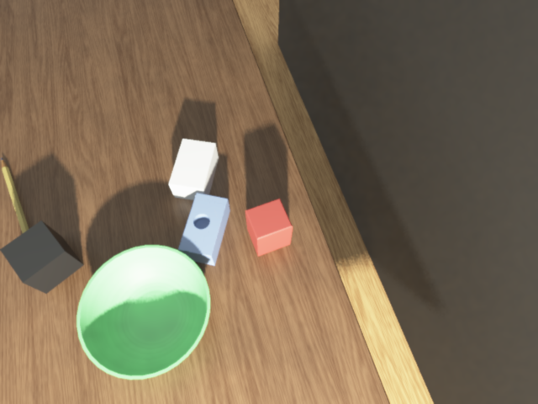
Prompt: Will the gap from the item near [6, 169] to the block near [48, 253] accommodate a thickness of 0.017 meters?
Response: no

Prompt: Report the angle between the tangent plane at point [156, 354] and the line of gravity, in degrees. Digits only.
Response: 48

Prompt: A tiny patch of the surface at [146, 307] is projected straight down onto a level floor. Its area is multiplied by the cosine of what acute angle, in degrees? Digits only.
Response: 0

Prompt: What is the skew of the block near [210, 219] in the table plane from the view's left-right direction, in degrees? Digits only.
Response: 78

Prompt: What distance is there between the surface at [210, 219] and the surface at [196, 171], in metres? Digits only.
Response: 0.068

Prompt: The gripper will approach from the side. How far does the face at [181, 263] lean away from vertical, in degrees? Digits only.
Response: 25

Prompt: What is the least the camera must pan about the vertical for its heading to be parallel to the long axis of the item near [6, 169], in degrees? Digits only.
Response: 30

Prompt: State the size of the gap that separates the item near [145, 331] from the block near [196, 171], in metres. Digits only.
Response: 0.082

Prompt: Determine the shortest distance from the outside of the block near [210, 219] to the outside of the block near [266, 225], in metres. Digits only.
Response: 0.028

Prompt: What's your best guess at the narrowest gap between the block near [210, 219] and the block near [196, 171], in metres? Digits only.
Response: 0.005

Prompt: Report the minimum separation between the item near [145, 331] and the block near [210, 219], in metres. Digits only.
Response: 0.007

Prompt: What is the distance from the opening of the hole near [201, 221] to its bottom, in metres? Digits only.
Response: 0.015

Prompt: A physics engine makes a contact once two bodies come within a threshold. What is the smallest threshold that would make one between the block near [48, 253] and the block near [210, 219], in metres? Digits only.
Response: 0.119

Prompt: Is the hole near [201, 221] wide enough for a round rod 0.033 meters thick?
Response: no

